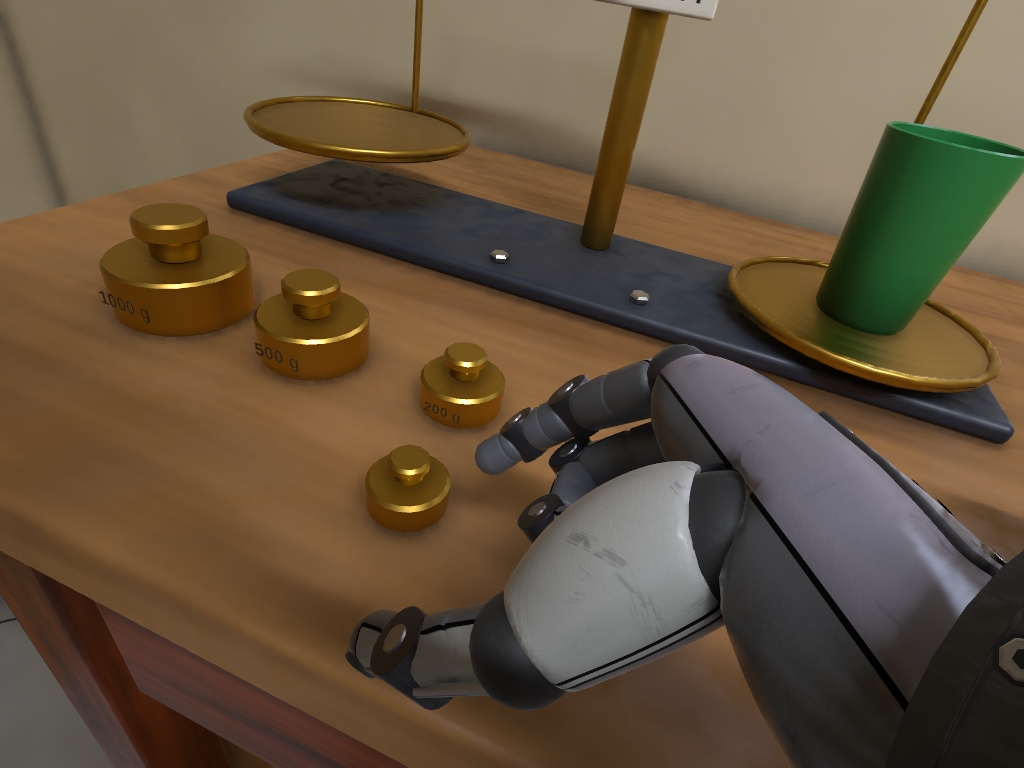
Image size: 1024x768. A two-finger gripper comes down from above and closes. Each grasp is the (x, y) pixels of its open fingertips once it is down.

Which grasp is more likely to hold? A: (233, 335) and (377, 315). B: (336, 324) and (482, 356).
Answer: A

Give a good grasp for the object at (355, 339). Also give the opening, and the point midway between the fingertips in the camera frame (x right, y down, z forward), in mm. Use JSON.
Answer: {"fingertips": [[231, 341], [390, 334]], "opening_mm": 77, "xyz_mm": [-101, -24, 287]}

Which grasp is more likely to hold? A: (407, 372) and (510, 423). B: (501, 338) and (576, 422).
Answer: A

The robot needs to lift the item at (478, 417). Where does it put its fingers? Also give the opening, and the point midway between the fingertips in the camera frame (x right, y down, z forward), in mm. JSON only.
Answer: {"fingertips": [[398, 389], [525, 403]], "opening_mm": 62, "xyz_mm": [-24, 6, 272]}

